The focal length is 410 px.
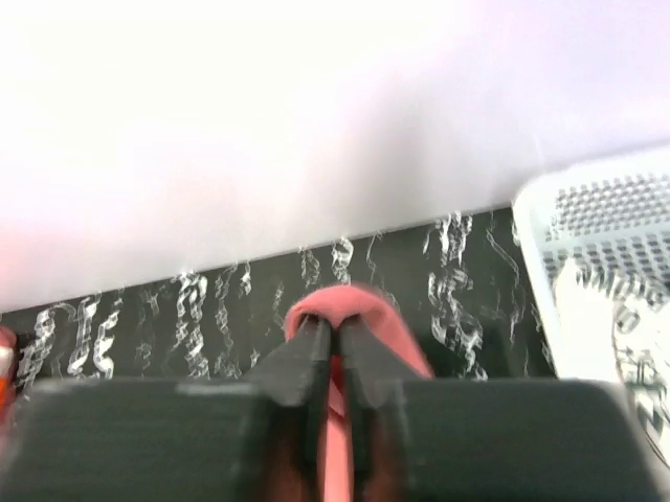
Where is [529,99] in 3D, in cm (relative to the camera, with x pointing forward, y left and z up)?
(32.4, -15.1, 12.4)

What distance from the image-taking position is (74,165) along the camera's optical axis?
32.0cm

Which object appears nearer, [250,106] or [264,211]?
[250,106]

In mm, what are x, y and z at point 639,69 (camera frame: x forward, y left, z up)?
(308, -228, 141)

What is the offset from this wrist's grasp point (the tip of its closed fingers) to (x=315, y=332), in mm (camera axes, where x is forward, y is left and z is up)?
(-42, 4, -1)

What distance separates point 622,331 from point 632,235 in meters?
0.129

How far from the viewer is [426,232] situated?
0.512 metres

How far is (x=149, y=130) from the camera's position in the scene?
0.295m

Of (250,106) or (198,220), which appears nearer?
(250,106)

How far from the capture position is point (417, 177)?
41.6cm

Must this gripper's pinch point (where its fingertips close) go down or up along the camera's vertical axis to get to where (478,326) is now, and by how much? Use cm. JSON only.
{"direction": "down", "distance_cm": 6.1}

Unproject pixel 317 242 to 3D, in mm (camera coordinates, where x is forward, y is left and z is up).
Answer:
(536, 28, 18)

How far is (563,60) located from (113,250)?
478 mm

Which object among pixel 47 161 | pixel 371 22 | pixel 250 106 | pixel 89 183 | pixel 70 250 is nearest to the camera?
pixel 371 22

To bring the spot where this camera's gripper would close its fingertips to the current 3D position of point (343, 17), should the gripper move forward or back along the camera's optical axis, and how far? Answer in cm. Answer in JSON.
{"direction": "forward", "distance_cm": 8.3}

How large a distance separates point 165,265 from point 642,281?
1.809 ft

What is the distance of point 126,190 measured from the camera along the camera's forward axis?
36.4cm

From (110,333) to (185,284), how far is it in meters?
0.125

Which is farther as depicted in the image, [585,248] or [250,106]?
[585,248]

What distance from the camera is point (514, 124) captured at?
1.158 feet

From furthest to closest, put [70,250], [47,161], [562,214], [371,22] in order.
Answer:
[70,250] → [562,214] → [47,161] → [371,22]

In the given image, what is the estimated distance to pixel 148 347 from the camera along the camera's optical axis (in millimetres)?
542

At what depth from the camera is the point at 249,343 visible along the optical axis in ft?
1.681

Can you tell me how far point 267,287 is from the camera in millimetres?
534

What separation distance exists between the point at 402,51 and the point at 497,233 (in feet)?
0.967

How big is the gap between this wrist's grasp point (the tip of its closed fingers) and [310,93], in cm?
19.1

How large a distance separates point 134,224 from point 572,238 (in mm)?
476
